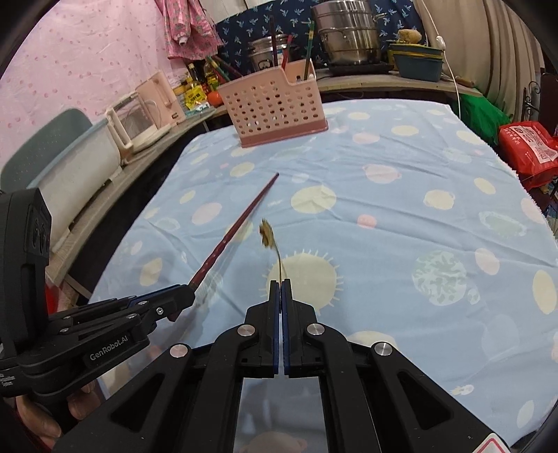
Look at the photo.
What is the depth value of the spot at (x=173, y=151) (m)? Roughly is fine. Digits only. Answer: 0.69
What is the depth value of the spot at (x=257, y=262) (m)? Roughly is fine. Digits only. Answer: 0.21
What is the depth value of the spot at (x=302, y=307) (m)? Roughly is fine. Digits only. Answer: 0.10
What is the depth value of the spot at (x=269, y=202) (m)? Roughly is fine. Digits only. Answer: 0.26
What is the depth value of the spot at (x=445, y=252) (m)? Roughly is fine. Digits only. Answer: 0.15
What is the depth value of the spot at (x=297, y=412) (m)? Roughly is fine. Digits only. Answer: 0.11
